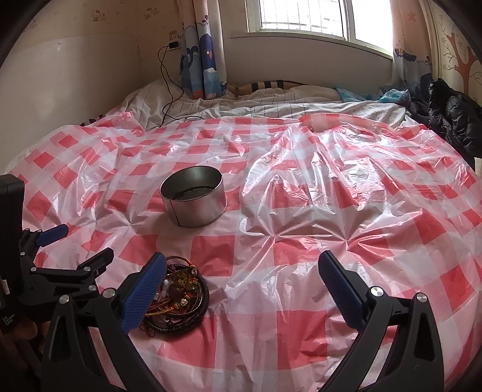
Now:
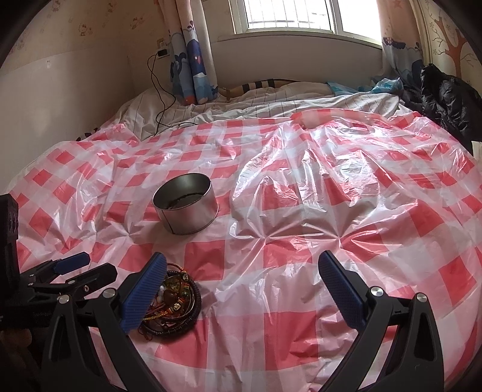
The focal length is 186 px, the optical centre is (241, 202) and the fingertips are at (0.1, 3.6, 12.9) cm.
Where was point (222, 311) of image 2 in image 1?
[232, 308]
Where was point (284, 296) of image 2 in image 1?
[296, 294]
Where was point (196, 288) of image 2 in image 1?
[204, 284]
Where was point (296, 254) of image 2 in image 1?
[307, 254]
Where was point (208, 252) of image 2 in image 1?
[217, 247]
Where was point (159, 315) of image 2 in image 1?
[164, 311]
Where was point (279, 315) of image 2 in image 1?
[292, 314]
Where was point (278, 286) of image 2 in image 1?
[291, 284]
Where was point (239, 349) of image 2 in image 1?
[251, 348]
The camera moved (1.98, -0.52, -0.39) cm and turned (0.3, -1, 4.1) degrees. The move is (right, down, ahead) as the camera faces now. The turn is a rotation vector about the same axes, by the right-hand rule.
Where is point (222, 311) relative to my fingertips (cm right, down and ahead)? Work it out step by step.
Match in image 1: (232, 308)
Lens distortion: too large to triangulate
Estimated depth ≈ 15.3 cm
Right of the camera ≈ -1.9 cm
Down from the camera ≈ 10.2 cm
From the fingertips = (right, down, depth) − fingertips = (-1.9, 10.2, 15.3) − (0.1, 3.6, 12.9) = (-2.0, 6.6, 2.4) cm
Would closing now pinch that exact spot? no
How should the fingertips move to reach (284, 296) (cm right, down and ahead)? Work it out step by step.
Match in image 1: (296, 294)
Lens distortion: too large to triangulate
Estimated depth ≈ 15.6 cm
Right of the camera ≈ 4.0 cm
Down from the camera ≈ 8.8 cm
From the fingertips = (right, down, depth) − fingertips = (4.0, 8.8, 15.6) − (0.1, 3.6, 12.9) = (3.9, 5.2, 2.7) cm
Would closing now pinch that exact spot? no
